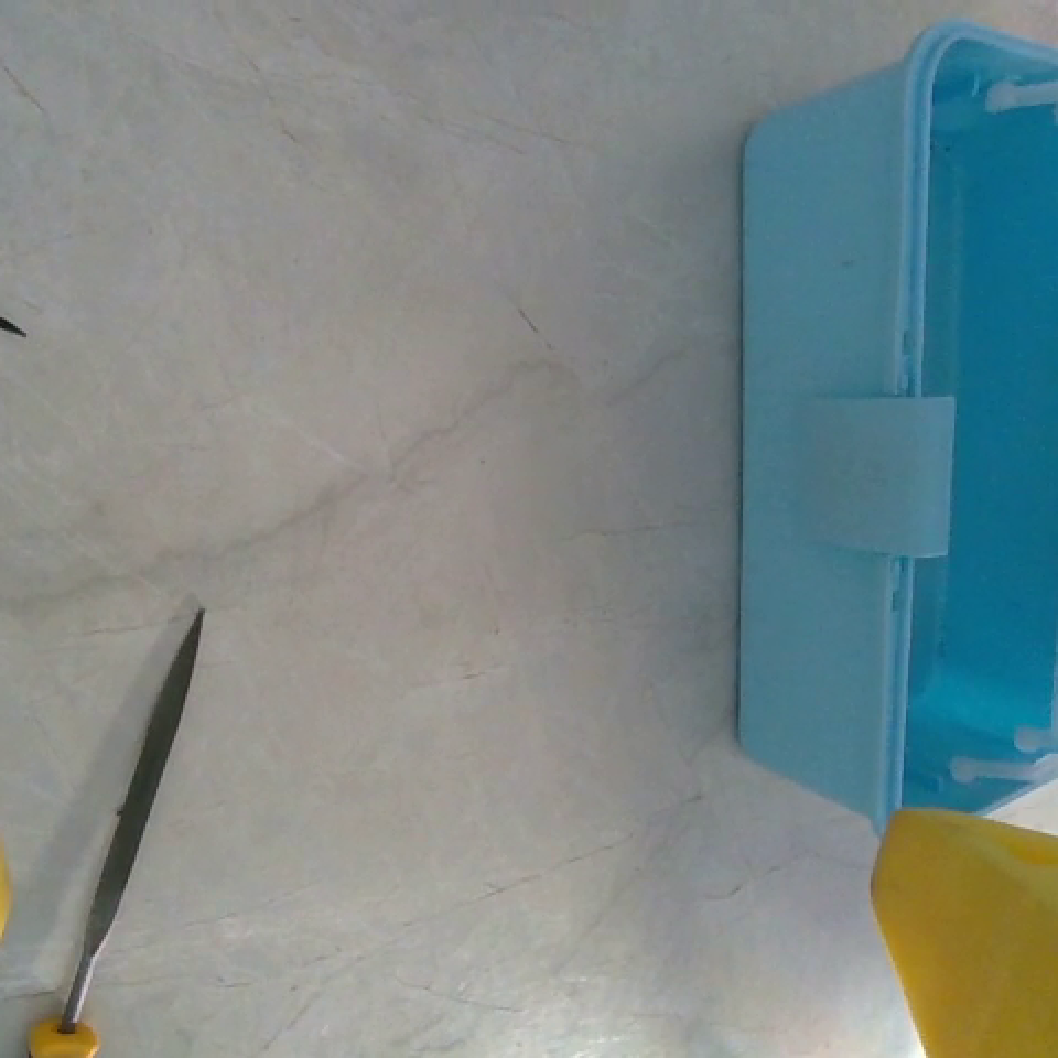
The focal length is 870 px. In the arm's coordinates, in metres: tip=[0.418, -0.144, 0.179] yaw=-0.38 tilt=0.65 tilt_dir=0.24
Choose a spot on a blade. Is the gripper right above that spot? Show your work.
Blade: at (168, 706)
Spot straight below the gripper: (125, 622)
Error right in the picture ~ 0.011 m
Error up in the picture ~ -0.024 m
Picture right, in the arm's axes = (cos(yaw), sin(yaw)) = (cos(-0.38), sin(-0.38)) = (0.929, -0.371)
Picture up, in the arm's axes = (-sin(yaw), cos(yaw)) = (0.371, 0.929)
Move = error right * picture right + error up * picture up = 0.011 * (0.929, -0.371) + (-0.024) * (0.371, 0.929) = (0.001, -0.026) m
New position = tip + move = (0.418, -0.144) + (0.001, -0.026) = (0.419, -0.170) m
Length of the move = sqrt(0.001**2 + (-0.026)**2) = 0.026 m
Lined up (within 0.02 m)? 0.026 >= 0.02, so no
